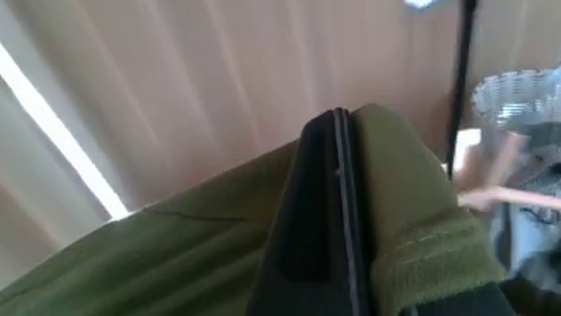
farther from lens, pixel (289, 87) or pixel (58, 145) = pixel (289, 87)
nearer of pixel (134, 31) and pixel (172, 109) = pixel (134, 31)
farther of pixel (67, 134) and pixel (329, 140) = pixel (67, 134)
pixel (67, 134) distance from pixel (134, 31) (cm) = 17.0
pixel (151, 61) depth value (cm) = 73.8
